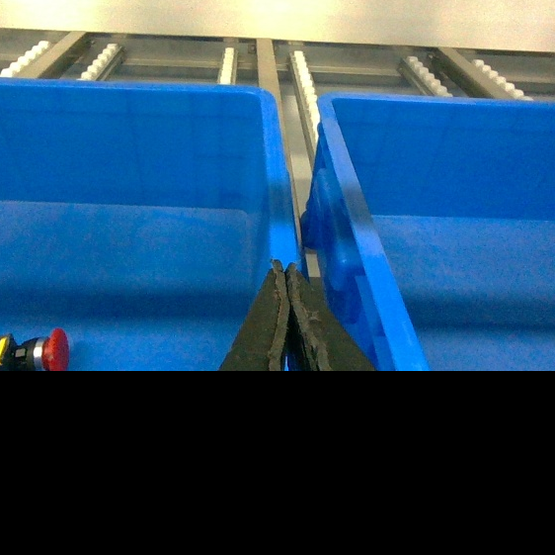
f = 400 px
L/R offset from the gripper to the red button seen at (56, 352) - 16.4 centimeters to the left
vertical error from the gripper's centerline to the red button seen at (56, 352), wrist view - 20.0 centimeters down
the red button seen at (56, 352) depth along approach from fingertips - 13.2 centimeters
